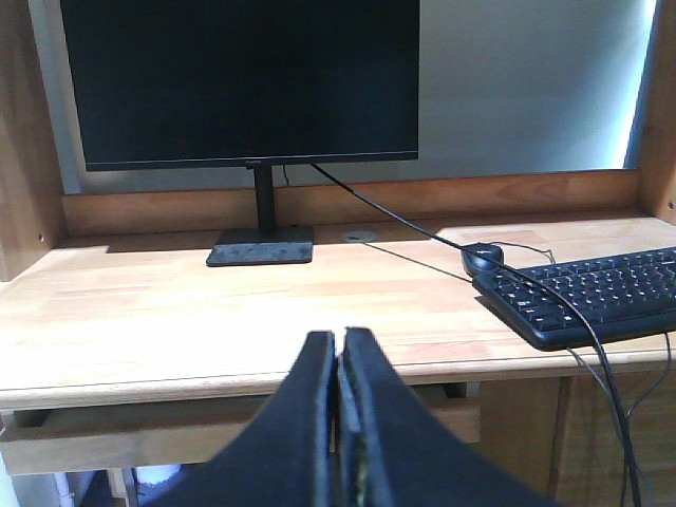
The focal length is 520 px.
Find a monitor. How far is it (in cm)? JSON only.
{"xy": [244, 79], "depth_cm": 84.5}
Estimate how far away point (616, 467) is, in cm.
65.3
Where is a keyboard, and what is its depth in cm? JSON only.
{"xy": [592, 297], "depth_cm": 65.4}
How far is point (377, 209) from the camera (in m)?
1.070
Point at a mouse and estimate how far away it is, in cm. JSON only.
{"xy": [485, 257], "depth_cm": 77.0}
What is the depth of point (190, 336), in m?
0.650
